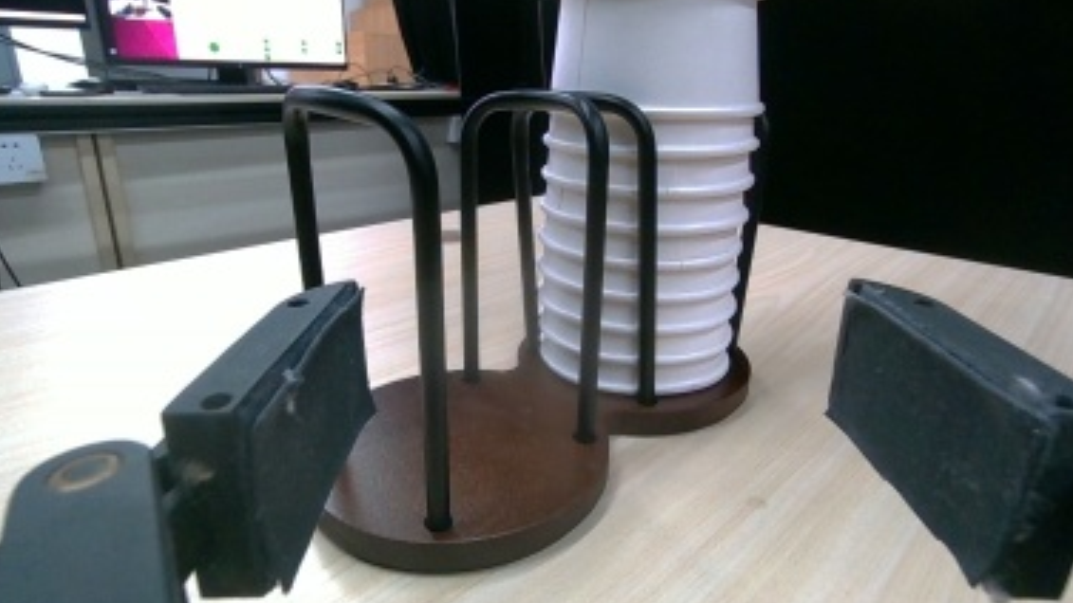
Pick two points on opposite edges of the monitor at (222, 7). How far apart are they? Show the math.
True size ~ 58.7 cm
Edge pixels: (98, 7), (342, 7)
Size in the image = 342 - 98 = 244 px
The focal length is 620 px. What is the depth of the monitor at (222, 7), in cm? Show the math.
Distance from the camera = focal length * true size / size in the image = 620 * 58.7 / 244 = 149.2 cm
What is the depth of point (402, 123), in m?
0.137
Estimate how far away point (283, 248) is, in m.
0.506
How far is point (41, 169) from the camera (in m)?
1.126
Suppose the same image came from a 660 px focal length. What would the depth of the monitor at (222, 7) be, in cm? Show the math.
Distance from the camera = focal length * true size / size in the image = 660 * 58.7 / 244 = 158.8 cm
